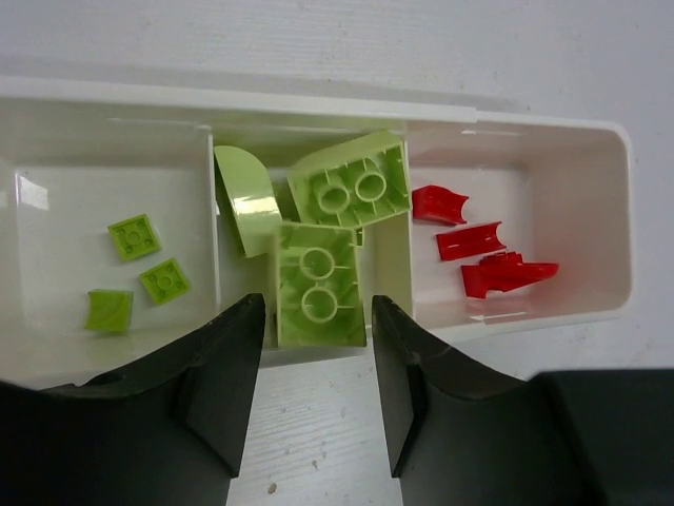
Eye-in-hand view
Imagine arms parked at each side of the frame. Which arm, left or right, would need to stretch less to reach the small green brick at column 108, row 305?
a. right
b. left
b
From the camera's perspective, if the gripper moves sideways to knock the small lime-green lego at column 134, row 237 aside, is the gripper side closest to the small lime-green lego at column 134, row 237 its right or left?
a. left
b. right
a
